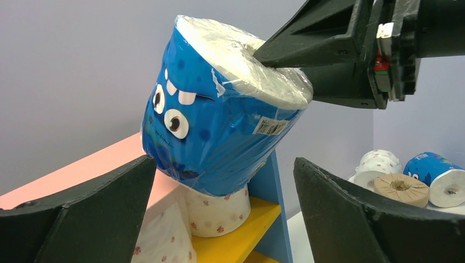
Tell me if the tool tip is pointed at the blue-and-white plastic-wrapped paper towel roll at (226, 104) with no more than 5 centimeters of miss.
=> yes
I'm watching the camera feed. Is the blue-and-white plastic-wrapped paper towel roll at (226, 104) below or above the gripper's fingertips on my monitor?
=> above
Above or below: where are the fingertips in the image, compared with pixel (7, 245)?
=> above
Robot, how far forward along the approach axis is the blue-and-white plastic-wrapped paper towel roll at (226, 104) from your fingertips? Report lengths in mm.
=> approx. 19 millimeters
